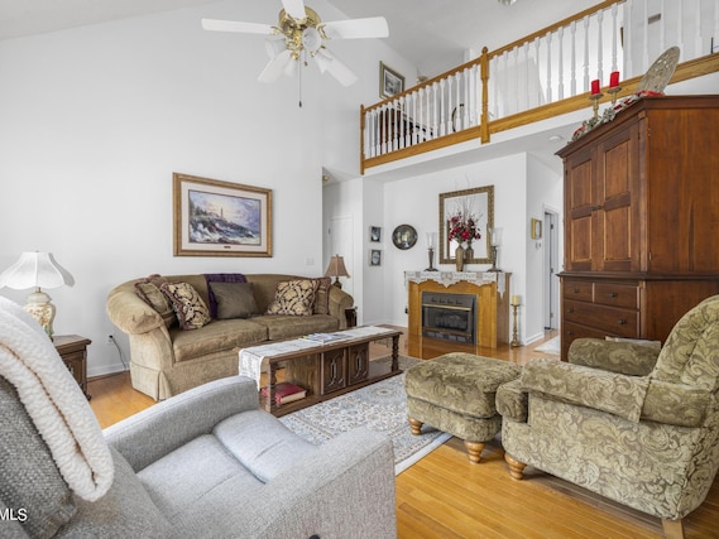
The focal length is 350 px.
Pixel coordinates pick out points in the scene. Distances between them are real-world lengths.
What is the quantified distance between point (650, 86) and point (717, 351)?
7.63 ft

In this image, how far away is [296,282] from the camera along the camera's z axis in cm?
415

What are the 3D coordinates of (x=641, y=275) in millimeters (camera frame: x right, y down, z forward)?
(1690, 37, 2059)

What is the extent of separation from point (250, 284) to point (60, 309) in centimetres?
168

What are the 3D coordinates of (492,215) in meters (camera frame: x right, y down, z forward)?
(1.81, -0.74, 4.70)

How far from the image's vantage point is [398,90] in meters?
6.36

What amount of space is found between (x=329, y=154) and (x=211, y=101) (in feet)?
5.74

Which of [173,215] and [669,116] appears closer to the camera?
[669,116]

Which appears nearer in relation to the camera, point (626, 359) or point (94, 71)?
point (626, 359)

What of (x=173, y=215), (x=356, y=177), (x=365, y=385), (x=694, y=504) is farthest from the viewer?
(x=356, y=177)

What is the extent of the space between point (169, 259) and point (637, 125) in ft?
13.8

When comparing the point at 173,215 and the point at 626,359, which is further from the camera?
the point at 173,215

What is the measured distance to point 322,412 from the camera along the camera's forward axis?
8.04 ft

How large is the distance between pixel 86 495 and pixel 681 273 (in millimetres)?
2753

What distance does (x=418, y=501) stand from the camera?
1531 millimetres

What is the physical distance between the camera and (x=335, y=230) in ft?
20.2

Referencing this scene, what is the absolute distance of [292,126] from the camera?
4825 millimetres

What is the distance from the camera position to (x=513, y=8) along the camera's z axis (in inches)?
195

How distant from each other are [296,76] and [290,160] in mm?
1170

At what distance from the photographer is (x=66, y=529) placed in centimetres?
49

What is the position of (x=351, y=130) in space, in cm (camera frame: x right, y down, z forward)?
(-11, -223, 558)

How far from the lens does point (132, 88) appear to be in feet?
11.5

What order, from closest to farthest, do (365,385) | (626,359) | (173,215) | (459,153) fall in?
(626,359) → (365,385) → (173,215) → (459,153)
